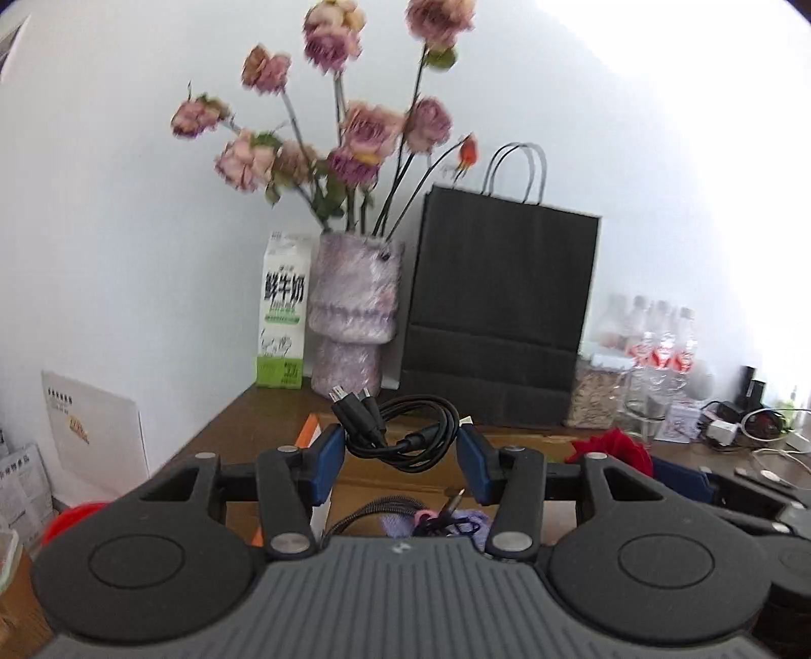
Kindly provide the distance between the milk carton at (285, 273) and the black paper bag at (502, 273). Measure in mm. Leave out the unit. 311
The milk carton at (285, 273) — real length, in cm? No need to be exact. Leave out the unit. 23
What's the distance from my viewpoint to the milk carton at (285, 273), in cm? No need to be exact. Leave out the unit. 53
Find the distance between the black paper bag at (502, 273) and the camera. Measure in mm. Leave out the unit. 512
